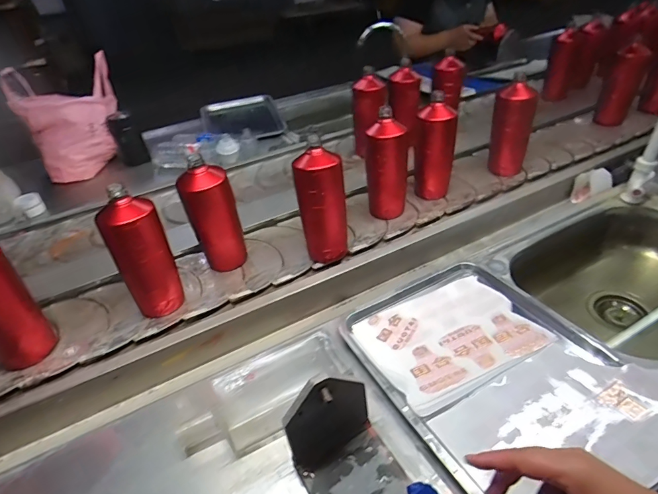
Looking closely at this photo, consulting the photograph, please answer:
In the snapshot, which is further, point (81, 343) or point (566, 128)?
point (566, 128)

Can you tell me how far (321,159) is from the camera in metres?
0.646

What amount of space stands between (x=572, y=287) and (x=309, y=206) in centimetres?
62.9

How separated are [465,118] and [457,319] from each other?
2.487ft

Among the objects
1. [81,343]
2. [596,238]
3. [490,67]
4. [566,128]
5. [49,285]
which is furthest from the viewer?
[490,67]

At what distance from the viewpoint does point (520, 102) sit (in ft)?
2.696

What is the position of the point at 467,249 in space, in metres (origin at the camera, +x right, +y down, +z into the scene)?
(0.282, 0.005, 0.822)

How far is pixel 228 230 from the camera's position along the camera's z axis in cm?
69.6

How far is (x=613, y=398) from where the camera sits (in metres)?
0.491

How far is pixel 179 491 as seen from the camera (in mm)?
460

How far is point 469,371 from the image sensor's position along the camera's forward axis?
0.546 meters

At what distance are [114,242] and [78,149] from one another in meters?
0.699

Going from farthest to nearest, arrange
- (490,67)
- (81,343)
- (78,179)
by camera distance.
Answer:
1. (490,67)
2. (78,179)
3. (81,343)

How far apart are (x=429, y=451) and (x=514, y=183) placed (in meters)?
0.625

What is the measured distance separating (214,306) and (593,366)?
0.548m

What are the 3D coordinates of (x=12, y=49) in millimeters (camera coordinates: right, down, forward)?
(-1338, -834, 1714)

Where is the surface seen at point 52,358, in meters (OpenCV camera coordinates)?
(-0.412, 0.166, 0.604)

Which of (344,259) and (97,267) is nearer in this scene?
(344,259)

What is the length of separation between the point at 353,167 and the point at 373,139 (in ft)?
0.799

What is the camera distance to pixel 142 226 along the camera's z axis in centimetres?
58.4

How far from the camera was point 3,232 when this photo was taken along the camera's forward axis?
3.034ft

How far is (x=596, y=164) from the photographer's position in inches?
36.59

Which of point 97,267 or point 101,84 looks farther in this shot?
point 101,84
